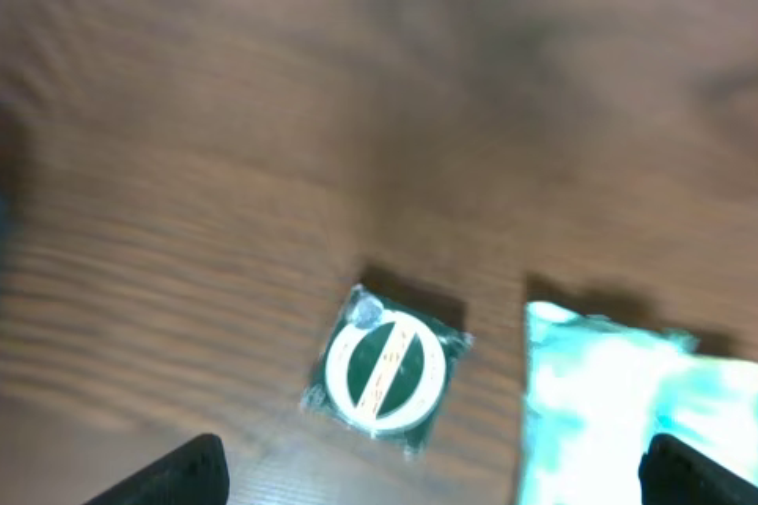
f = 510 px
The distance separating the green packet from the fingertips is 14.8cm.
